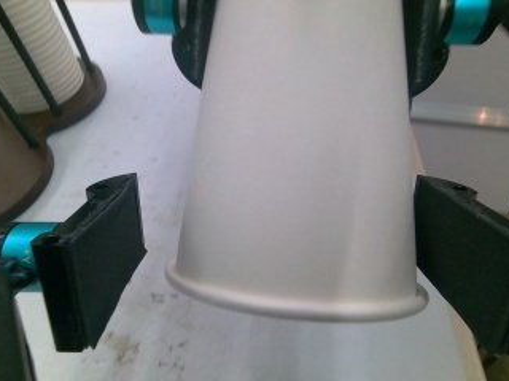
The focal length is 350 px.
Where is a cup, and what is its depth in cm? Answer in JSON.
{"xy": [304, 159], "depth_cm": 7.2}
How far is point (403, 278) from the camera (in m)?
0.075
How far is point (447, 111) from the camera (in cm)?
113.1
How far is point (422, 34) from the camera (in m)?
0.095
